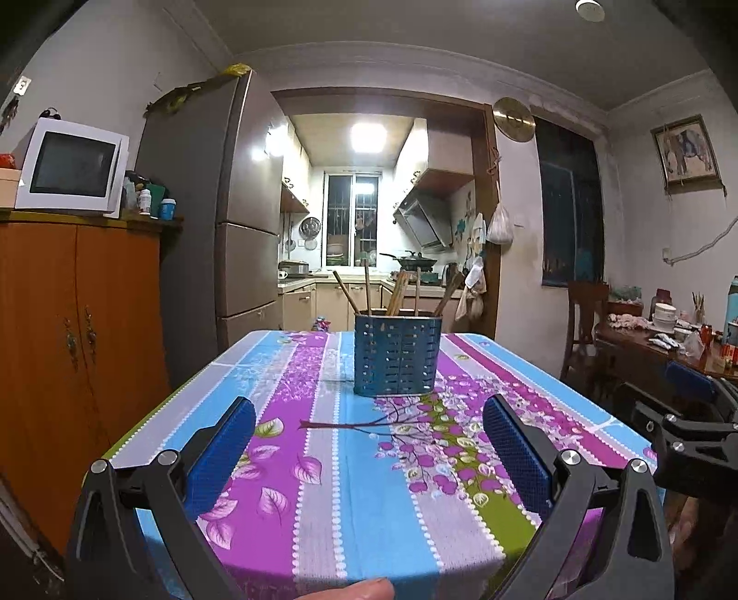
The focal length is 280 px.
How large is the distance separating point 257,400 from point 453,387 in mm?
357

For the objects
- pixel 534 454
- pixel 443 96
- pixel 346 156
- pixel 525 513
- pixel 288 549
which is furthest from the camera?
pixel 346 156

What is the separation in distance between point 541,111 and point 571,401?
225.4cm

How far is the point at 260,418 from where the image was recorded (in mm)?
379

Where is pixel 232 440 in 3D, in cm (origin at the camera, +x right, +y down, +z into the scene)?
(-5.0, 4.6, 8.8)

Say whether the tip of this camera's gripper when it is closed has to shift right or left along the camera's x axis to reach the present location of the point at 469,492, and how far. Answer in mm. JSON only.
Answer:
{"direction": "right", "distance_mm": 108}

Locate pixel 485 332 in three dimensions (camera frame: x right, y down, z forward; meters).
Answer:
(0.775, 0.116, 1.760)

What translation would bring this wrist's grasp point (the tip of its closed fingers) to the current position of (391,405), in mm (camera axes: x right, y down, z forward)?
(40, 113, 316)

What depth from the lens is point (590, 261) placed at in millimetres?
1770

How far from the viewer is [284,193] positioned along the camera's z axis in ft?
8.164

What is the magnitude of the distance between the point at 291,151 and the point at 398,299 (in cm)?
249.3

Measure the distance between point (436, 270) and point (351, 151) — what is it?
1.778m

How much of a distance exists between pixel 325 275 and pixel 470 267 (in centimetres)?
199.4

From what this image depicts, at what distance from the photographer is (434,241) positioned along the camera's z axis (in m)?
2.630

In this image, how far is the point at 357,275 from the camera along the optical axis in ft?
11.667

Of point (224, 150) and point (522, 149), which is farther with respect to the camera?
point (522, 149)

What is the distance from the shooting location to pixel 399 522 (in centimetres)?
21.0

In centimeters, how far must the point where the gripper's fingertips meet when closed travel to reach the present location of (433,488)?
20.6

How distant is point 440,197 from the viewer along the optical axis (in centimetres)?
241.3

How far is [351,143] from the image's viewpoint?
2757mm

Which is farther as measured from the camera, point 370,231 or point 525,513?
point 370,231

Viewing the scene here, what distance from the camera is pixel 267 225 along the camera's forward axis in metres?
1.259

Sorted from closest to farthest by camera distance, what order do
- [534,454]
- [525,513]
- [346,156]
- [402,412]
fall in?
[534,454] → [525,513] → [402,412] → [346,156]

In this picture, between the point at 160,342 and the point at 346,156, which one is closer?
the point at 160,342

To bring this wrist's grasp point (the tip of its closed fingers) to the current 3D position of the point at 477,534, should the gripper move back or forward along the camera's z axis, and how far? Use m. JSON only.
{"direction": "forward", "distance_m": 0.054}

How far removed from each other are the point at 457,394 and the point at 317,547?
1.217 ft

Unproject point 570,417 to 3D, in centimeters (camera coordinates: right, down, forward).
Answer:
(33.8, 17.3, 36.3)
